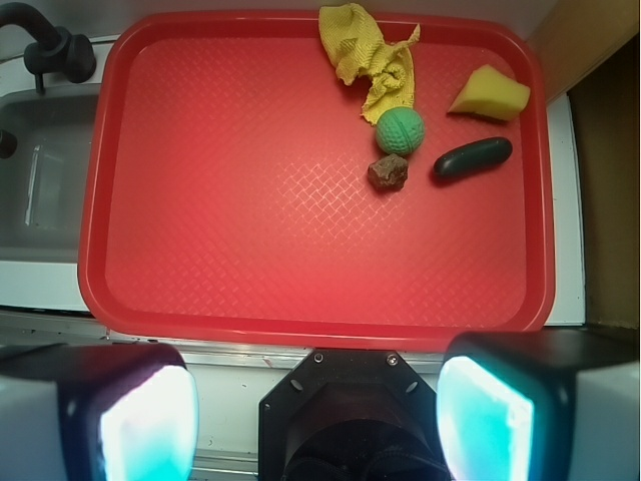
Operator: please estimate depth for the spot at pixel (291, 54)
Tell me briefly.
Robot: Somewhere near 312 millimetres.
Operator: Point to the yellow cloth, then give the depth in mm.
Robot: (369, 56), 280 millimetres
